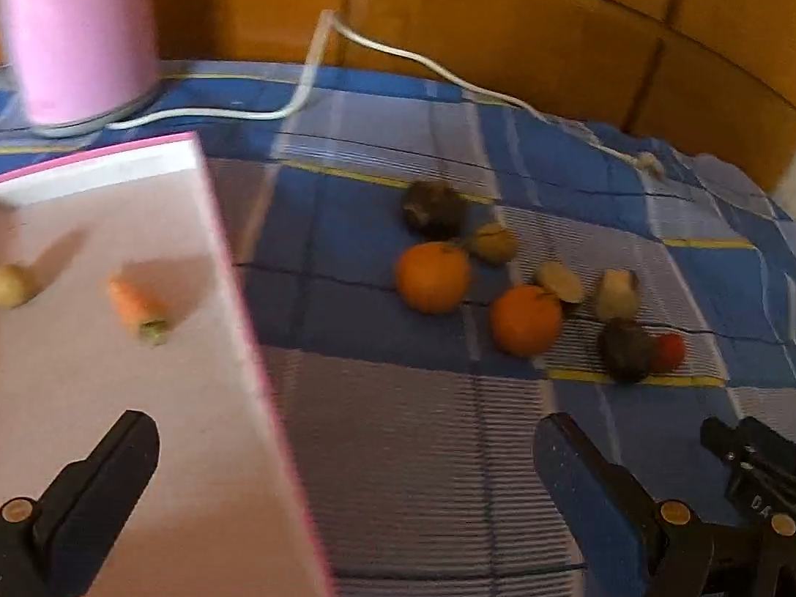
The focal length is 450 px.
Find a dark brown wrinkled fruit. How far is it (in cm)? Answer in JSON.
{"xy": [431, 205], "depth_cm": 28.7}
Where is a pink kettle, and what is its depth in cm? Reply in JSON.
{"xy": [74, 13], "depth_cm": 26.9}
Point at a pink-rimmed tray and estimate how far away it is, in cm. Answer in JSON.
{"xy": [216, 562], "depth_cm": 14.3}
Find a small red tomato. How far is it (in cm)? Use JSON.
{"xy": [668, 347], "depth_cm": 23.0}
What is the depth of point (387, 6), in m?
0.436
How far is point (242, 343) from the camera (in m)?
0.187
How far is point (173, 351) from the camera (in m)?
0.206
